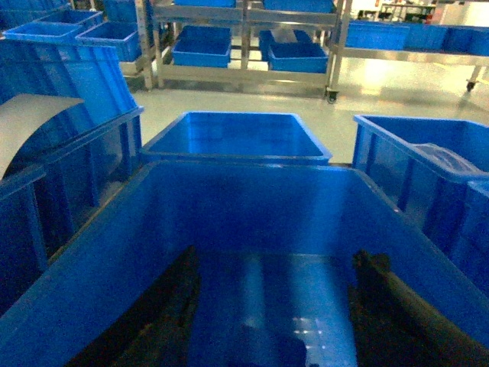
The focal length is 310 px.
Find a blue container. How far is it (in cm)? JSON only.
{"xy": [223, 137], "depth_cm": 88.5}
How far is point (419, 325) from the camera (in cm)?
6.8
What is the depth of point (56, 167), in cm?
47.7
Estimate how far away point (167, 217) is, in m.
0.484
